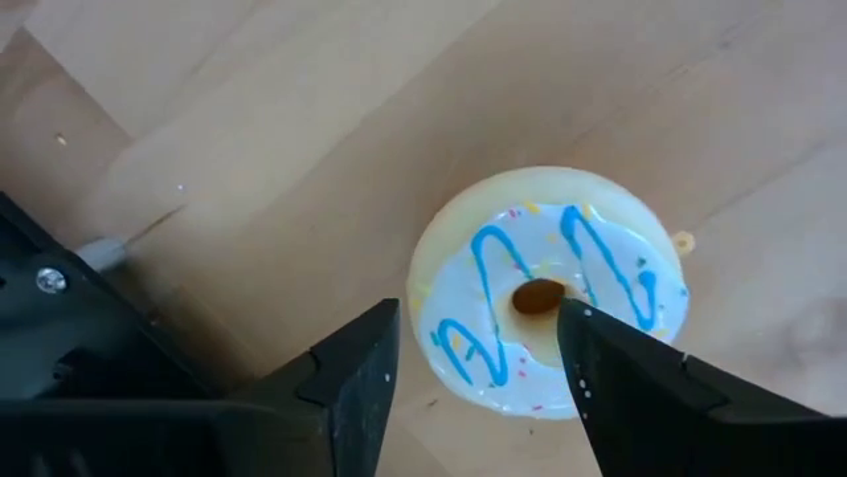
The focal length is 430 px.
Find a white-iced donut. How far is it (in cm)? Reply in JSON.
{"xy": [545, 223], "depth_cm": 10.8}
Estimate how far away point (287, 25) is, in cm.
12.6
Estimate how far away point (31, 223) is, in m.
0.15
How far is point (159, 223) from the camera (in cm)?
15.0
